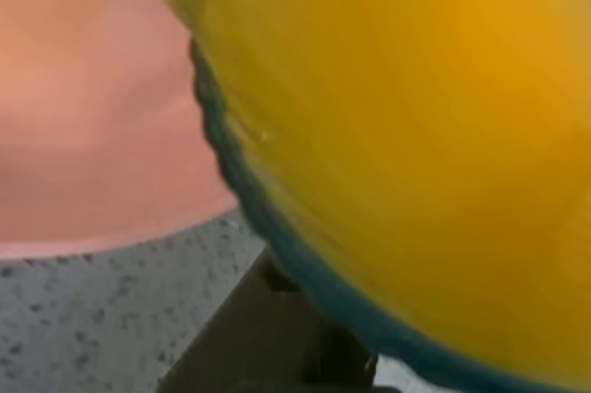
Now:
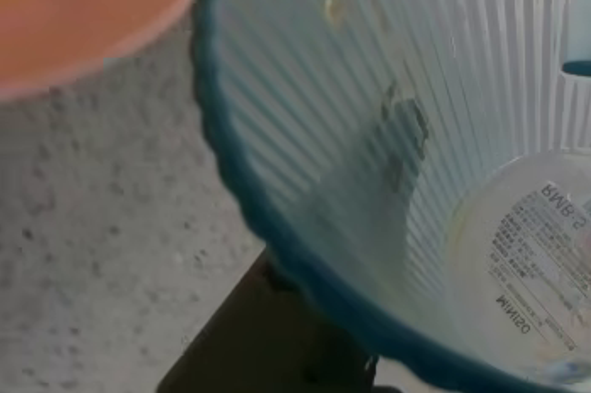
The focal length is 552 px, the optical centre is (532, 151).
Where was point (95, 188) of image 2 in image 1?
hidden
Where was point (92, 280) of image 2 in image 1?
hidden
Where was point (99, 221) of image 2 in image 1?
hidden
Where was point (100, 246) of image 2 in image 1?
hidden
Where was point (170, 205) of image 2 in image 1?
hidden
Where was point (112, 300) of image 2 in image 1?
out of view
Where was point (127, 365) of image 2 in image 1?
out of view
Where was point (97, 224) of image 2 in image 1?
hidden
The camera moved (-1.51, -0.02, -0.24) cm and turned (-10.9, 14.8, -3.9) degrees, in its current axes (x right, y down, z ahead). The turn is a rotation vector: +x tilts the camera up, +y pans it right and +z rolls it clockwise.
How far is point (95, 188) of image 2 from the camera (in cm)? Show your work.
Match in image 1: hidden, so can't triangulate
Depth ≈ 17.8 cm
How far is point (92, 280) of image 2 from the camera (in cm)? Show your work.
Match in image 1: hidden, so can't triangulate
Depth ≈ 17.9 cm
